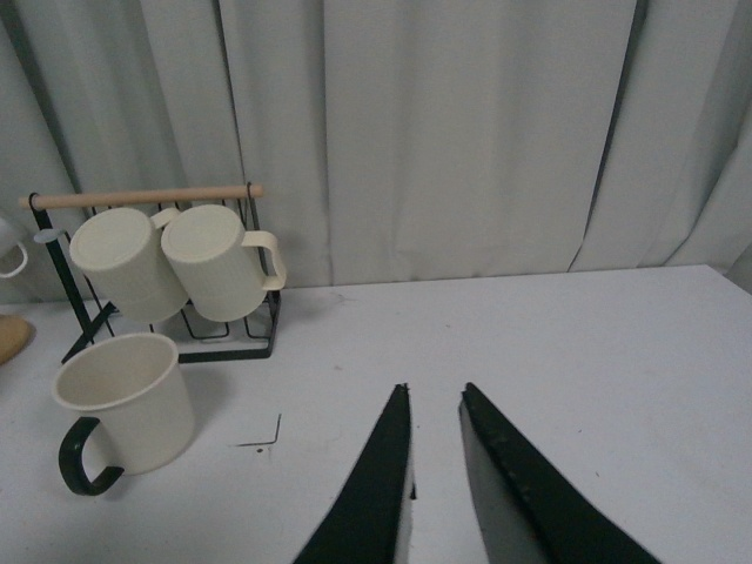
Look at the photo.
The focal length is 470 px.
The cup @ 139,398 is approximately nine centimetres in width.
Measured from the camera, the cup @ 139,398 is thirty-five centimetres away.
